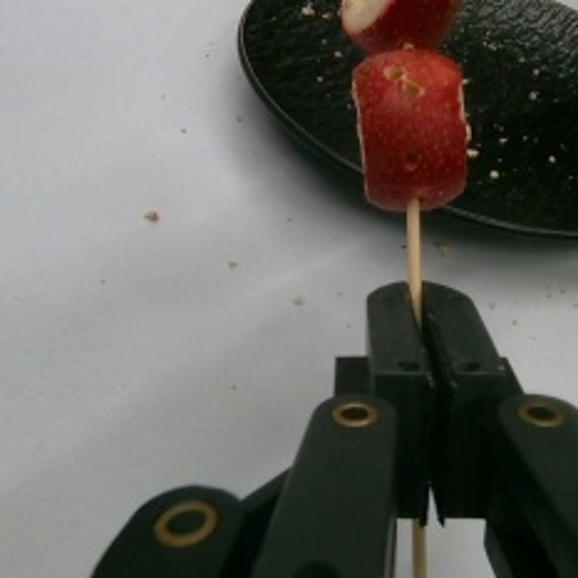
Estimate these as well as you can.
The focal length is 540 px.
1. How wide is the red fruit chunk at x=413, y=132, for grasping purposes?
18 millimetres.
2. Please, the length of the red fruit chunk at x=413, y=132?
28 millimetres.
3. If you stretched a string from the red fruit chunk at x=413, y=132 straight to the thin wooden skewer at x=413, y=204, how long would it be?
14 millimetres.
